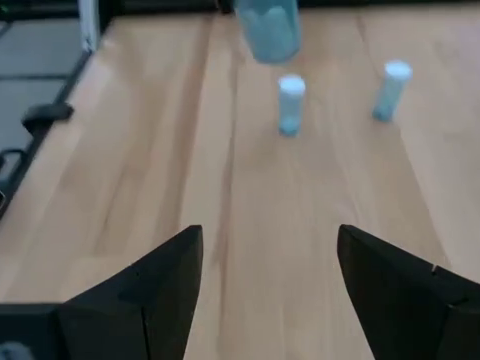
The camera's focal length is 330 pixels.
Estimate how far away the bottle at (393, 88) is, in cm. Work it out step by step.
True span: about 6.8 cm
Edge pixels: (384, 121), (401, 61)
Apparent span = sqrt((401 - 384)^2 + (121 - 61)^2) = 62 px
Distance = focal length * true span / apparent span = 330 * 6.8 / 62 = 36.2 cm
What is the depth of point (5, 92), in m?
1.892
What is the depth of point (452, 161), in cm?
33.6
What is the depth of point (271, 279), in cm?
27.0
